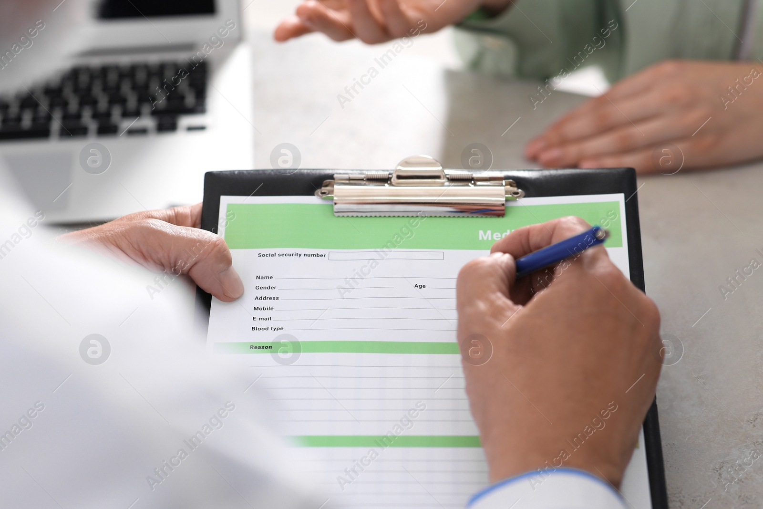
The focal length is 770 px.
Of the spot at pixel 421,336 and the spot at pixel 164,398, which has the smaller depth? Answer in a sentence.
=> Of the spot at pixel 421,336 and the spot at pixel 164,398, the lower depth value goes to the spot at pixel 164,398.
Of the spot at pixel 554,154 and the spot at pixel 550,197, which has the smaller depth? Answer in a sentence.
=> Of the spot at pixel 554,154 and the spot at pixel 550,197, the lower depth value goes to the spot at pixel 550,197.
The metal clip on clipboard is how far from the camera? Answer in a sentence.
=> The range from the camera to the metal clip on clipboard is 16.2 in.
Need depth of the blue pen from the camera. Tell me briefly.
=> The blue pen sits 14.2 in from the camera.
